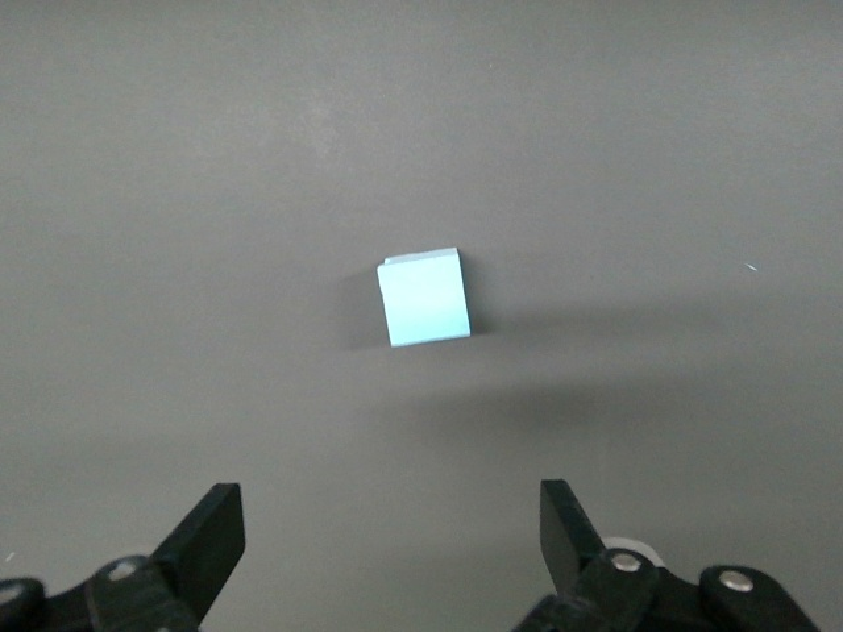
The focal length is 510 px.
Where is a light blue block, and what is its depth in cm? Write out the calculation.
Pixel: (424, 298)
Edges: (384, 303), (465, 291)
Apparent span = √((465 − 384)² + (303 − 291)²) = 82 px
Real span ≈ 5.8 cm
Distance = focal length × real span / apparent span = 510 × 5.8 / 82 = 36.1 cm
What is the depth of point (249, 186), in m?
0.410
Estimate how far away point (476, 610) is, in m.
0.485
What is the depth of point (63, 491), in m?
0.470
